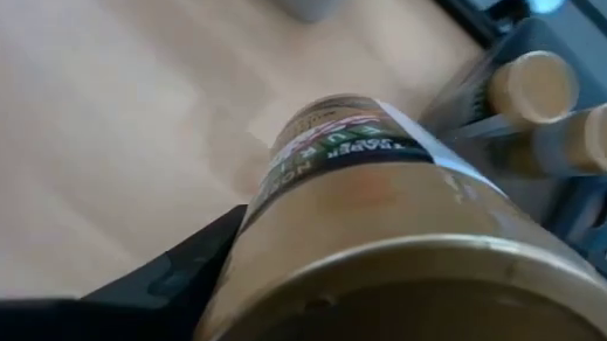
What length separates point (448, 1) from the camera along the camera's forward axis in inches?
15.56

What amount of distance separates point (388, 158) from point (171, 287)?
1.82 inches

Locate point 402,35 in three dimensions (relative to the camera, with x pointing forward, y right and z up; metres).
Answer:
(0.390, 0.104, 0.141)

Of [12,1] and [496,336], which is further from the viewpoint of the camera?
[12,1]

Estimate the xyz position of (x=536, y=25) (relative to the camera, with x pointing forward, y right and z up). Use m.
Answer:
(0.328, 0.210, 0.132)

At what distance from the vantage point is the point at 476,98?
31.6cm

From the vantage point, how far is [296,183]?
76 millimetres

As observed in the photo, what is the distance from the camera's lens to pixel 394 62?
1.264 ft

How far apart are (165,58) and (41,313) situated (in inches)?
13.21

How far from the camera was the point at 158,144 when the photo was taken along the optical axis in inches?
13.08

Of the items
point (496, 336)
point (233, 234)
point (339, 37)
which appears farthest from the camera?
point (339, 37)

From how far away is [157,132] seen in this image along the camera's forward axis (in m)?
0.333

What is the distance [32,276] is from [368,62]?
0.343m

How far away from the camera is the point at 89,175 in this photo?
1.048 feet

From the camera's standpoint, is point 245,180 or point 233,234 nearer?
point 233,234

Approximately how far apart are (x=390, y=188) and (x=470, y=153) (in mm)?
313

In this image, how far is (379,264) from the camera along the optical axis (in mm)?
49

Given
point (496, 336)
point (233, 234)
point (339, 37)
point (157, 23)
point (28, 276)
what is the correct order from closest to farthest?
point (496, 336) < point (233, 234) < point (28, 276) < point (157, 23) < point (339, 37)

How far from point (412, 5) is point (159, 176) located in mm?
305

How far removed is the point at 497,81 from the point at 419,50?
112 mm

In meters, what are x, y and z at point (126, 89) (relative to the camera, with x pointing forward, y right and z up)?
(0.330, -0.150, 0.069)

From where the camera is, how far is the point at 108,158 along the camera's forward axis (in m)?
0.323
